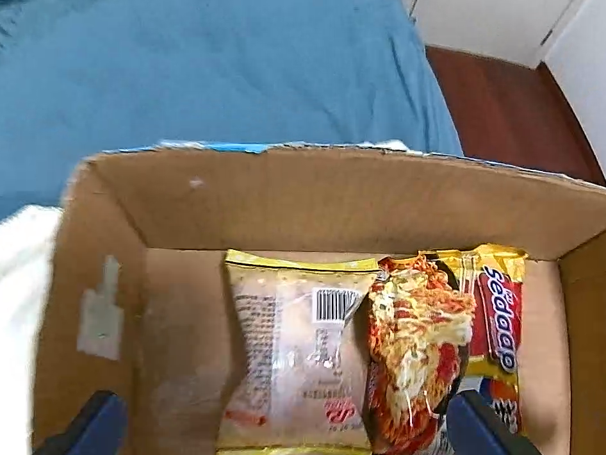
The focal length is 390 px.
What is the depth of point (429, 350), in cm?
20.4
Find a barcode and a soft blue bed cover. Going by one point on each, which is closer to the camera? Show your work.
Barcode: at (333, 305), depth ≈ 20.1 cm
Soft blue bed cover: at (186, 54), depth ≈ 73.9 cm
Depths: 20.1 < 73.9
Closer to the camera: barcode
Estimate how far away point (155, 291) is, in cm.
23.6
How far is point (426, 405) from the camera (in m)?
0.196
